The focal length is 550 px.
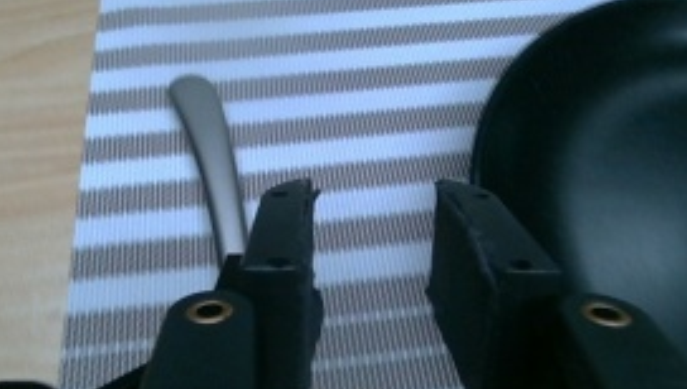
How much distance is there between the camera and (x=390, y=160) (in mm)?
199

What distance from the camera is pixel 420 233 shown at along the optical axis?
7.25 inches

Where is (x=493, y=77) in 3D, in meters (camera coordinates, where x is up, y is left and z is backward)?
(0.047, -0.060, -0.223)

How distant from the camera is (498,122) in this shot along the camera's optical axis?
0.177 metres

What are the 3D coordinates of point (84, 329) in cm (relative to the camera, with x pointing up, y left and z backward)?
(-4.1, 7.8, -16.1)

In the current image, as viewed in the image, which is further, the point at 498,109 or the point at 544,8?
the point at 544,8

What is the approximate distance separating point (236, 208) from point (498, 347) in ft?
0.397

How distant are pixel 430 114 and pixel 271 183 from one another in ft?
0.219

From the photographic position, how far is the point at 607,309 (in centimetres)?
7.2

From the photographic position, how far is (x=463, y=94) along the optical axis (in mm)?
216

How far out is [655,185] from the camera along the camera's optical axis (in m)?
0.188

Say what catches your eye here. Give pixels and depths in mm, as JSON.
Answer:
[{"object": "spoon handle", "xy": [208, 150], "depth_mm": 194}, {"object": "striped mat", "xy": [342, 54], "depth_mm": 225}]

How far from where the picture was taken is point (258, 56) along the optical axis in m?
0.222

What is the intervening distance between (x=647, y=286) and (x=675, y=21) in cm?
10.7

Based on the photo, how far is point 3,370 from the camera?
0.154 metres

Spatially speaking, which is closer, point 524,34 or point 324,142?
point 324,142

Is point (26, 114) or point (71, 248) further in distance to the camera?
point (26, 114)

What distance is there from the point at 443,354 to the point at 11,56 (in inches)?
7.94
